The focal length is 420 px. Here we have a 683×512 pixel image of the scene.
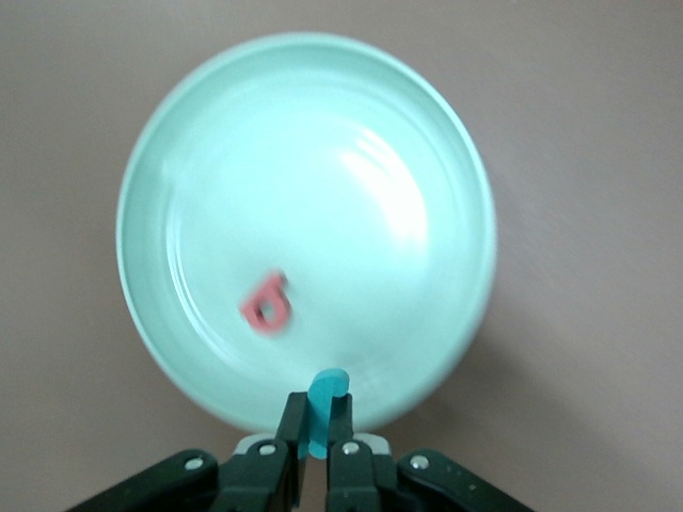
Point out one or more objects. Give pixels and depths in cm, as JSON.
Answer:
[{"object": "green plate", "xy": [427, 128], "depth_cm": 19.4}]

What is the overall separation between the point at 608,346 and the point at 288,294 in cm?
15.7

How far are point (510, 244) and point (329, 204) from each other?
92 mm

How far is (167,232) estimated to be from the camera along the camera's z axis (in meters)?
0.23

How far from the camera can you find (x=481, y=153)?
0.667 ft

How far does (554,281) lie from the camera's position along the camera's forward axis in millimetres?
196

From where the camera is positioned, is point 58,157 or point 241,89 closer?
point 241,89

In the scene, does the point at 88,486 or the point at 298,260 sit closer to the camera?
the point at 298,260

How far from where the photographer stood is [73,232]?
263 millimetres

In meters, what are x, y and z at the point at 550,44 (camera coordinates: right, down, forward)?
(0.098, -0.103, 0.196)

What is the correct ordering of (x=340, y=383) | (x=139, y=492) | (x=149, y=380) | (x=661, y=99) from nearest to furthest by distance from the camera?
(x=139, y=492) → (x=340, y=383) → (x=661, y=99) → (x=149, y=380)

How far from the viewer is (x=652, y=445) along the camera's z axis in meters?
0.19

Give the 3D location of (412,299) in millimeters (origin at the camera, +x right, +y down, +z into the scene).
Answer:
(33, 19, 203)

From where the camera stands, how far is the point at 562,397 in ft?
0.64

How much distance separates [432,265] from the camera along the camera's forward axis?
0.652 feet

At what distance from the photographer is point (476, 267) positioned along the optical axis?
0.608ft

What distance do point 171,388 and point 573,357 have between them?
22.1 centimetres

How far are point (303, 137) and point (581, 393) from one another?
186mm
